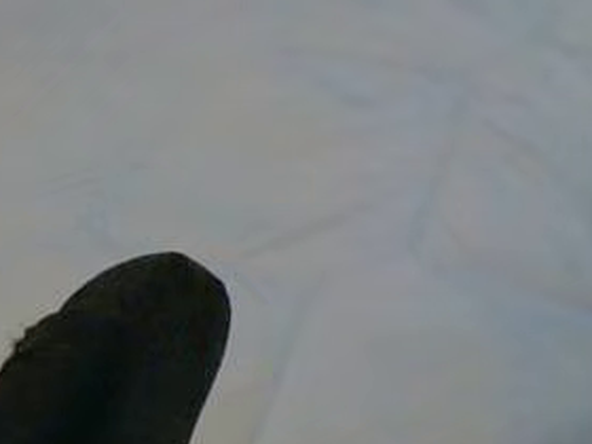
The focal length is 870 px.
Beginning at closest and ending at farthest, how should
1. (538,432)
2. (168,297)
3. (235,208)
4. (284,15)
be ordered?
(168,297), (538,432), (235,208), (284,15)

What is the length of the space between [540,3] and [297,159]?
0.119 metres

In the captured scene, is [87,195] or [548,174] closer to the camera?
[548,174]

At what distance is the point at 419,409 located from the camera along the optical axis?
0.262 m

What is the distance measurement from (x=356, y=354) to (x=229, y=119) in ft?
0.405

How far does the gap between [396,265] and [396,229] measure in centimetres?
1.5

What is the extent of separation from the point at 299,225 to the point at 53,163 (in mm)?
117

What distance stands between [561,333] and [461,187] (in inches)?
2.53

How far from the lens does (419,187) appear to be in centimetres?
30.5

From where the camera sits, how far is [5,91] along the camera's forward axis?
40.8 centimetres

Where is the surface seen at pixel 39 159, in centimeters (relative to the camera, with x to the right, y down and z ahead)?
(-10.4, -2.5, 37.2)

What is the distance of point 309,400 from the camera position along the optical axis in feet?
0.887

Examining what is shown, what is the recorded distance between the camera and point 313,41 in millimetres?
368

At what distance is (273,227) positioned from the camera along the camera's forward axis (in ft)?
1.027

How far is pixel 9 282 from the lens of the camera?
1.097ft

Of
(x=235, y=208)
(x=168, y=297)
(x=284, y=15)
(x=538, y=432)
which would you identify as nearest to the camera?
(x=168, y=297)

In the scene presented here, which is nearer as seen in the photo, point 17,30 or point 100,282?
point 100,282

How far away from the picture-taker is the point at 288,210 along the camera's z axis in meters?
0.316

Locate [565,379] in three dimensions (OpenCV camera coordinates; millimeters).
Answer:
(84, 49, 260)

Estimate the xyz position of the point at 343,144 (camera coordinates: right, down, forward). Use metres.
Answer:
(0.019, -0.029, 0.328)

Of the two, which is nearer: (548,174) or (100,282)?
(100,282)

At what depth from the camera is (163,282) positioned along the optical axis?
0.095 m

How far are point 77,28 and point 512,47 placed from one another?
0.684 feet
